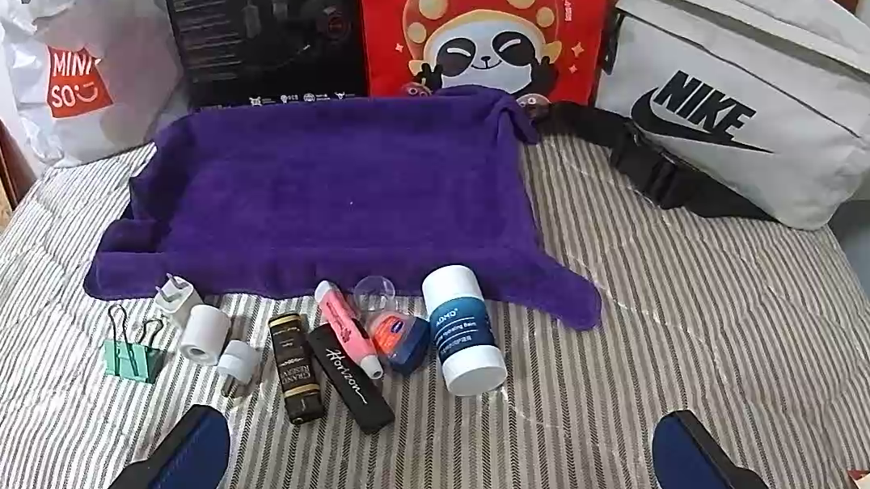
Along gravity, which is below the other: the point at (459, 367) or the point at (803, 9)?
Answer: It's the point at (459, 367).
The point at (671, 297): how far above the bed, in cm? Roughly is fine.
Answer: Its height is 0 cm.
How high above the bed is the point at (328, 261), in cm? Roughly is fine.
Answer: It's 3 cm up.
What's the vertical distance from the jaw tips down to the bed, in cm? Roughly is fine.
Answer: The drop is 15 cm.
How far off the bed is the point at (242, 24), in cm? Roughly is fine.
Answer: It's 12 cm up.
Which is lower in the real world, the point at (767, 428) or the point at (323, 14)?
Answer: It's the point at (767, 428).
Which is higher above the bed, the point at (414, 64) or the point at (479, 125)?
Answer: It's the point at (414, 64).
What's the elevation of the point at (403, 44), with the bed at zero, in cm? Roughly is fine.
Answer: Its height is 9 cm.
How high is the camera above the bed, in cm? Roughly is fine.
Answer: It's 26 cm up.
